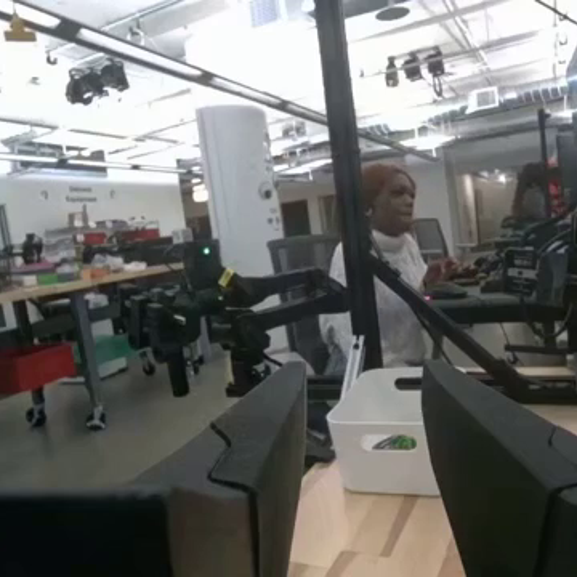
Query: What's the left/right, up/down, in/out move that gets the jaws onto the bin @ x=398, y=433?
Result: 7.2 centimetres right, 26.5 centimetres down and 35.1 centimetres forward.
